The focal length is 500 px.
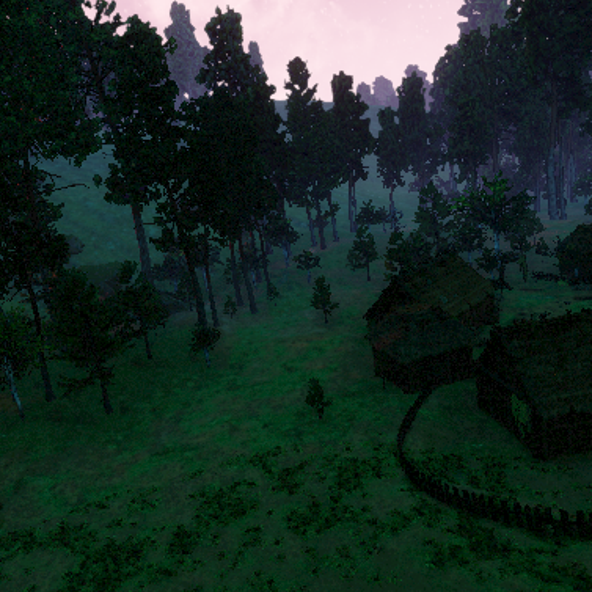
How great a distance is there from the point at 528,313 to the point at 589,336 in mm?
24185

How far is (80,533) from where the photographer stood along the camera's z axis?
30.4m

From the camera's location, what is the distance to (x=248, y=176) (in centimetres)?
6635

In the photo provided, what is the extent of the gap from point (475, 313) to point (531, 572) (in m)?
37.2

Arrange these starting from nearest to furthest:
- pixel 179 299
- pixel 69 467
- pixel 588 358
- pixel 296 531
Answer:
1. pixel 296 531
2. pixel 588 358
3. pixel 69 467
4. pixel 179 299

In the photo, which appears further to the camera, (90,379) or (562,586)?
(90,379)

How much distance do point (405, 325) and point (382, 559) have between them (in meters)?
22.6

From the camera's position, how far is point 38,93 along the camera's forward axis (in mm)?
54225

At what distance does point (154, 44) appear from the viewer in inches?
2028

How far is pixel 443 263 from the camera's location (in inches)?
2313

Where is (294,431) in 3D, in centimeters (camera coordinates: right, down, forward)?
(-35, 1079, 4033)

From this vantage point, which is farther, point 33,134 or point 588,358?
point 33,134

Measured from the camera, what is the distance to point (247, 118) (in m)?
65.9

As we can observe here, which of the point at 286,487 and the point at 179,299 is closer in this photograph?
the point at 286,487

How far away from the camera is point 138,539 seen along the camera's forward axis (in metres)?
29.3

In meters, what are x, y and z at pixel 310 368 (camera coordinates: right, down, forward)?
(1.13, 7.37, 51.60)

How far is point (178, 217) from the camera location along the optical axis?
174 feet

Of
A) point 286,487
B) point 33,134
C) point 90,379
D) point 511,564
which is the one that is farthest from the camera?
point 33,134

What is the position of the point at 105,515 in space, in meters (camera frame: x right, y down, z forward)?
(-12.75, 14.66, 32.12)

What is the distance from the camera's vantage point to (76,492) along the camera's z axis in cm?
3546

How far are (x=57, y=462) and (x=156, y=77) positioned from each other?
4004cm

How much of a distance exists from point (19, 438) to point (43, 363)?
7890 millimetres

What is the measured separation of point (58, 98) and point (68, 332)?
3145 cm
